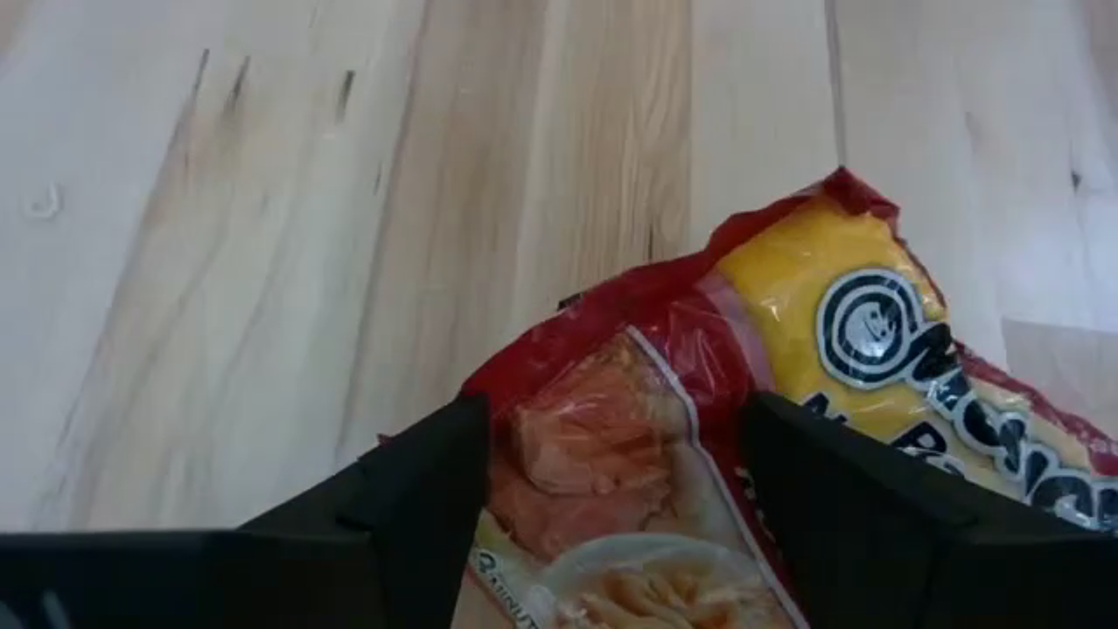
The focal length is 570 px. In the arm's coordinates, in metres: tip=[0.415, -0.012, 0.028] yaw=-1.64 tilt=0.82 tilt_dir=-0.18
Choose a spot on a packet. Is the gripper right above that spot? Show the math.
Packet: at (601, 428)
Where the gripper would land: (617, 418)
Error right in the picture ≈ -0.005 m
Error up in the picture ≈ -0.005 m
Picture right, in the arm's axes = (cos(yaw), sin(yaw)) = (cos(-1.64), sin(-1.64)) = (-0.069, -0.998)
Picture up, in the arm's axes = (-sin(yaw), cos(yaw)) = (0.998, -0.069)
Move = error right · picture right + error up · picture up = -0.005 · (-0.069, -0.998) + (-0.005) · (0.998, -0.069) = (-0.005, 0.005) m
Target = tip + move = (0.415, -0.012) + (-0.005, 0.005) = (0.410, -0.007) m
Distance to move = √((-0.005)² + 0.005²) = 0.007 m
Lined up (within 0.02 m)? 0.007 < 0.02, so yes
